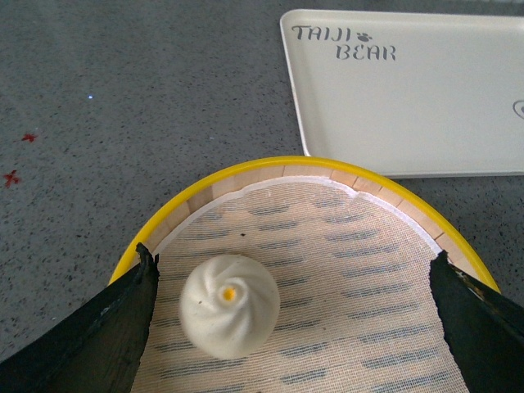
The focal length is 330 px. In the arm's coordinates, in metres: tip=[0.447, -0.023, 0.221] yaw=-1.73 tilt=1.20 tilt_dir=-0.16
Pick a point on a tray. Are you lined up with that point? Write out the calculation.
Tray: pixel (403, 94)
Going straight down, the gripper lands at: (269, 358)
Offset right in the image: about 0.156 m
Offset up in the image: about 0.284 m
Image right, in the arm's axes = (cos(yaw), sin(yaw)) = (cos(-1.73), sin(-1.73)) = (-0.159, -0.987)
Image up, in the arm's axes = (-sin(yaw), cos(yaw)) = (0.987, -0.159)
Move = offset right * image right + offset up * image up = 0.156 * (-0.159, -0.987) + 0.284 * (0.987, -0.159) = (0.256, -0.199) m
Target = tip + move = (0.447, -0.023) + (0.256, -0.199) = (0.703, -0.222) m
Length of the move = sqrt(0.256^2 + (-0.199)^2) = 0.324 m
Lined up (within 0.02 m)? 0.324 >= 0.02, so no
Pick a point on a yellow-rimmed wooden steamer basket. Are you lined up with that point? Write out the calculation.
Yellow-rimmed wooden steamer basket: pixel (346, 241)
Going straight down, the gripper lands at: (269, 358)
Offset right in the image: about 0.056 m
Offset up in the image: about 0.077 m
Image right, in the arm's axes = (cos(yaw), sin(yaw)) = (cos(-1.73), sin(-1.73)) = (-0.159, -0.987)
Image up, in the arm's axes = (-sin(yaw), cos(yaw)) = (0.987, -0.159)
Move = offset right * image right + offset up * image up = 0.056 * (-0.159, -0.987) + 0.077 * (0.987, -0.159) = (0.067, -0.068) m
Target = tip + move = (0.447, -0.023) + (0.067, -0.068) = (0.514, -0.091) m
Length of the move = sqrt(0.067^2 + (-0.068)^2) = 0.095 m
Lined up (within 0.02 m)? 0.095 >= 0.02, so no
